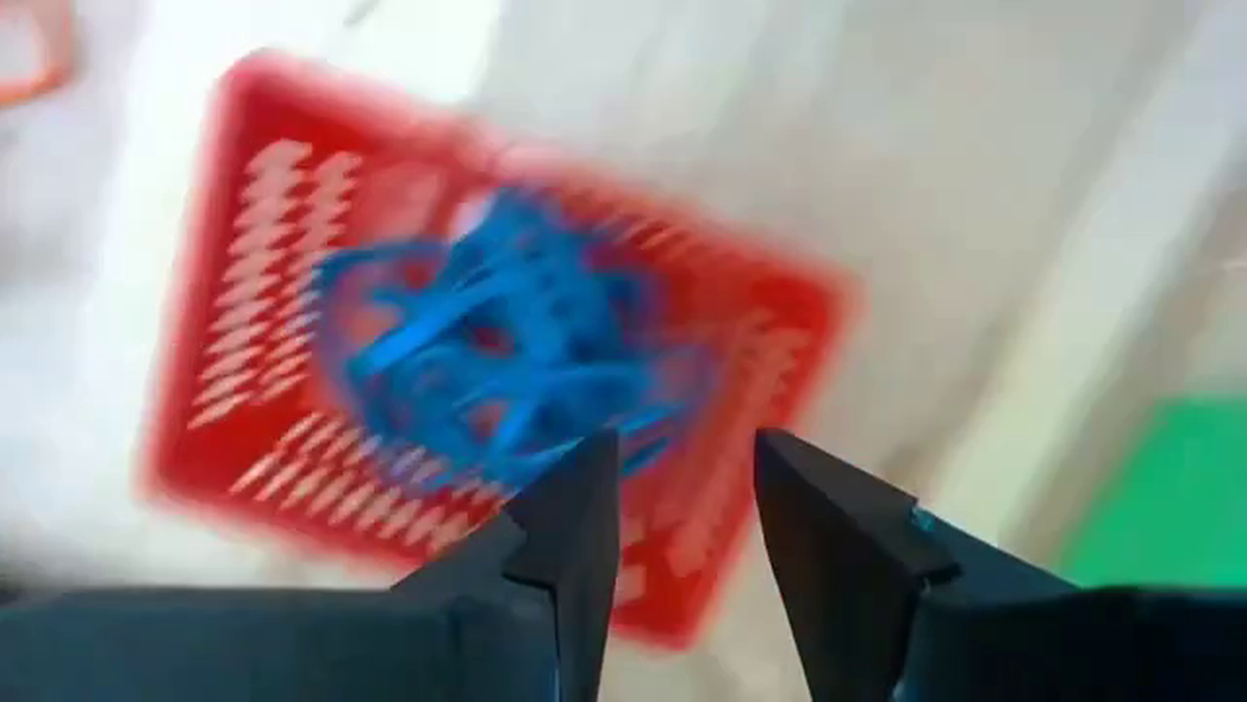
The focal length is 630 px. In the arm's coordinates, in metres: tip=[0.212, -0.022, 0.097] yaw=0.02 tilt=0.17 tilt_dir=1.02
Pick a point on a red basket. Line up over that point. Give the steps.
Red basket: pixel (256, 254)
Where the gripper would land: (634, 355)
Offset right in the picture ~ -0.102 m
Offset up in the picture ~ 0.034 m
Picture right, in the arm's axes = (cos(yaw), sin(yaw)) = (cos(0.02), sin(0.02)) = (1.000, 0.020)
Picture up, in the arm's axes = (-sin(yaw), cos(yaw)) = (-0.020, 1.000)
Move = offset right * picture right + offset up * picture up = -0.102 * (1.000, 0.020) + 0.034 * (-0.020, 1.000) = (-0.103, 0.032) m
Target = tip + move = (0.212, -0.022) + (-0.103, 0.032) = (0.109, 0.010) m
Distance to move = sqrt((-0.103)**2 + 0.032**2) = 0.108 m
Lined up already (within 0.02 m)? 0.108 >= 0.02, so no
